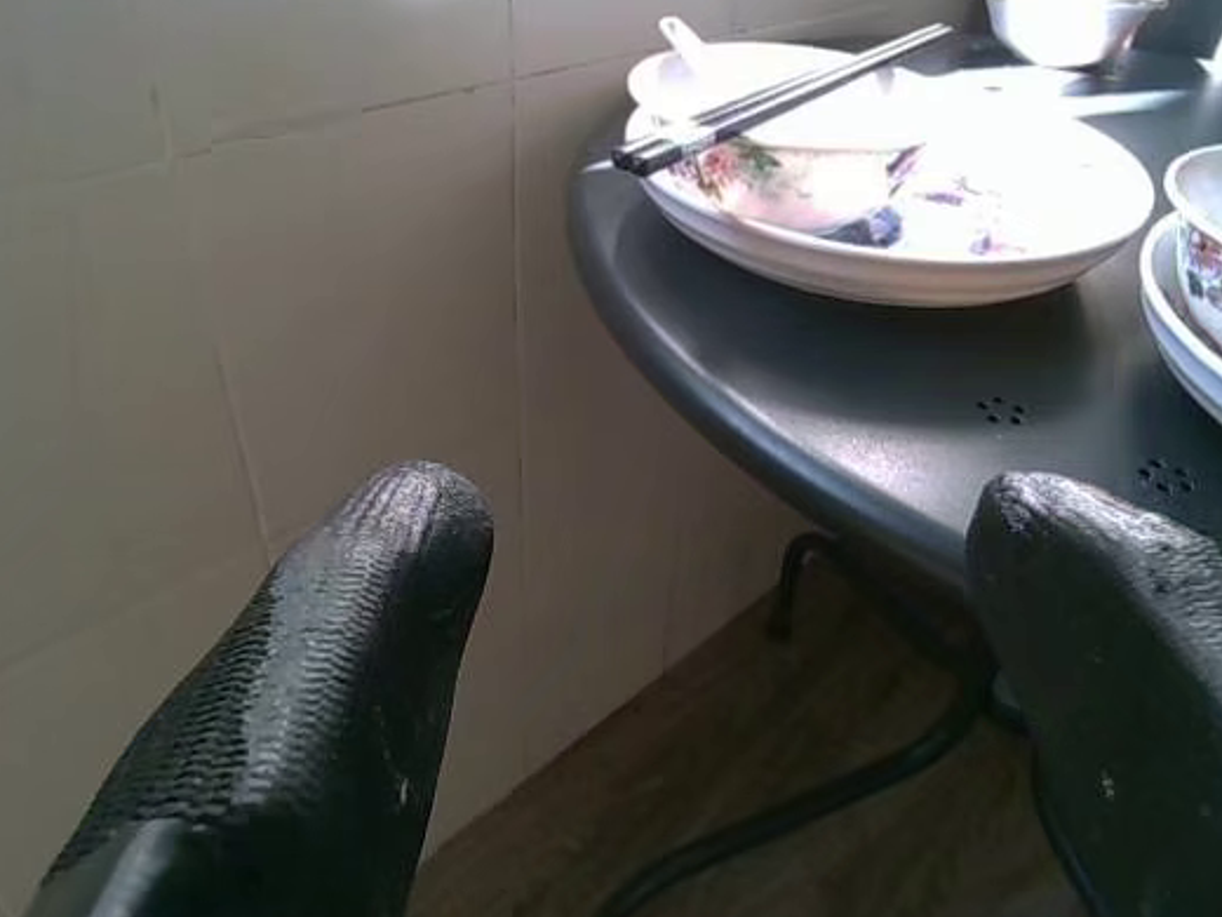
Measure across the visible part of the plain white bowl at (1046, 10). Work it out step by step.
True size: about 10.7 cm
Endpoints: (988, 4), (1145, 20)
Size in pixels = sqrt((1145 - 988)^2 + (20 - 4)^2) = 158 px
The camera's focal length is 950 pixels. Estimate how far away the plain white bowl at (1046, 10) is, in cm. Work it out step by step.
Distance from the camera = focal length * true size / size in pixels = 950 * 10.7 / 158 = 64.3 cm
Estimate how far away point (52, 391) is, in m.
0.433
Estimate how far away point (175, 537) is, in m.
0.519
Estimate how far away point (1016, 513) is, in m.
0.095
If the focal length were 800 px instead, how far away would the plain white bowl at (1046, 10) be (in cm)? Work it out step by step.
Distance from the camera = focal length * true size / size in pixels = 800 * 10.7 / 158 = 54.2 cm
